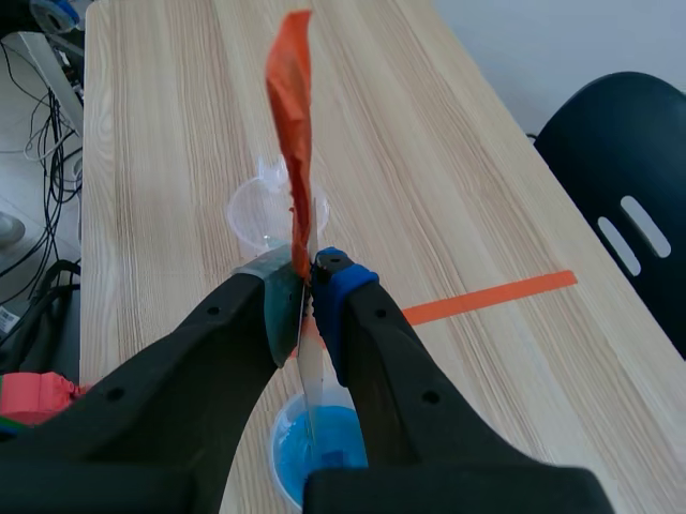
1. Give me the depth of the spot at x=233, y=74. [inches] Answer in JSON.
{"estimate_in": 24.7}
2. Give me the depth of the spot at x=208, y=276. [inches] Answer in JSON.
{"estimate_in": 17.9}
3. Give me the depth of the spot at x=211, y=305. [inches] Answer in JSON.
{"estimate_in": 3.5}
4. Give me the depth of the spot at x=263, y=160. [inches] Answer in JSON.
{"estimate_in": 21.5}
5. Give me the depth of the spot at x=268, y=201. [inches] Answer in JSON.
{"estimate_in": 20.0}
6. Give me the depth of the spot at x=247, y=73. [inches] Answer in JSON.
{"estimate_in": 24.8}
